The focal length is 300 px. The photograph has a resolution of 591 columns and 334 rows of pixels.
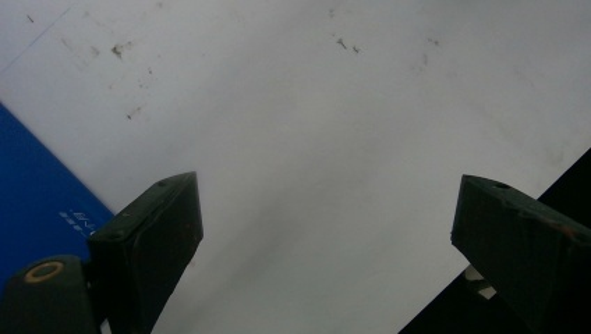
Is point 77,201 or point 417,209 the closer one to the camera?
point 77,201

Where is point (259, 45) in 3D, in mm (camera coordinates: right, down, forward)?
(-24, -82, 200)

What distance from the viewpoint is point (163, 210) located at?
0.244ft

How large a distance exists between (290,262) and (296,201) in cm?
4.3

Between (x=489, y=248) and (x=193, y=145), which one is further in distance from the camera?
(x=193, y=145)

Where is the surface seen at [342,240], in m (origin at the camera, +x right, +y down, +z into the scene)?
(0.033, 0.051, 0.214)

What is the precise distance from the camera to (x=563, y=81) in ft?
0.743

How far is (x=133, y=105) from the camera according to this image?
0.195 m

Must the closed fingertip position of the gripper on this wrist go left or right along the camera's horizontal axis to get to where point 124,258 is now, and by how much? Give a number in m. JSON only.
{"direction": "left", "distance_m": 0.043}

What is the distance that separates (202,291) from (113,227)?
0.158 meters

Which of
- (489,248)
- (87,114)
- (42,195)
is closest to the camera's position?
(489,248)

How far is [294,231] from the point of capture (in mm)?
210

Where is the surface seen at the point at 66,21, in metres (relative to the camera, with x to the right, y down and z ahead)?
(-0.145, -0.092, 0.189)

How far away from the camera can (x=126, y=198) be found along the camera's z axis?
7.77 inches

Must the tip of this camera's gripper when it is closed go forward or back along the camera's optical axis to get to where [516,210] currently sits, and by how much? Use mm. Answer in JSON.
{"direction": "back", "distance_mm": 43}

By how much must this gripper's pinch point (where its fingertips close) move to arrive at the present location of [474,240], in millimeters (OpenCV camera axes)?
(42, 13, -28)

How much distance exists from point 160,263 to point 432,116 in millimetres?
204

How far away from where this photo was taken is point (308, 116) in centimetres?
20.7

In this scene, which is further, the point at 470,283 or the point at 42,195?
the point at 470,283

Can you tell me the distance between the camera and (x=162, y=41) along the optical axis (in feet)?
0.638

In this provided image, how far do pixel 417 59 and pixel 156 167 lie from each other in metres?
0.194

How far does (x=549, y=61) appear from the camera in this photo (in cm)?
22.5

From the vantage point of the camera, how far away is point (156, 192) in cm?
8.4

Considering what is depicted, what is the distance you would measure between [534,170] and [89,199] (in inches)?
12.29

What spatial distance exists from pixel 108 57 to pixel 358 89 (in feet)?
0.543

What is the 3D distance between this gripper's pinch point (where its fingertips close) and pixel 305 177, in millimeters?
96

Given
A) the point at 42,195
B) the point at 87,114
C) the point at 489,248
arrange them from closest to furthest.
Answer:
the point at 489,248 → the point at 42,195 → the point at 87,114
